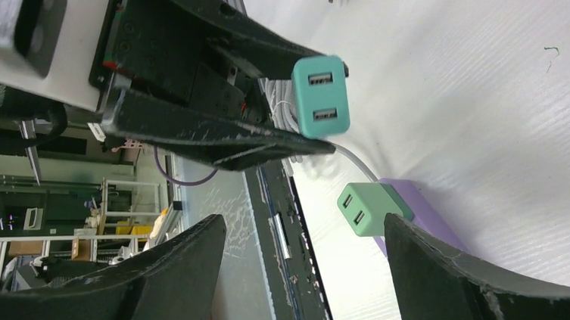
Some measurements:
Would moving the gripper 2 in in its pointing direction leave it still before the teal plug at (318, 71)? Yes
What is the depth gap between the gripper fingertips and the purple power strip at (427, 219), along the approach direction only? 5.9 cm
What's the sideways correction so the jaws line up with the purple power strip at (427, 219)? Right 9.7 cm
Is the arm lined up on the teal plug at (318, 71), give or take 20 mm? No
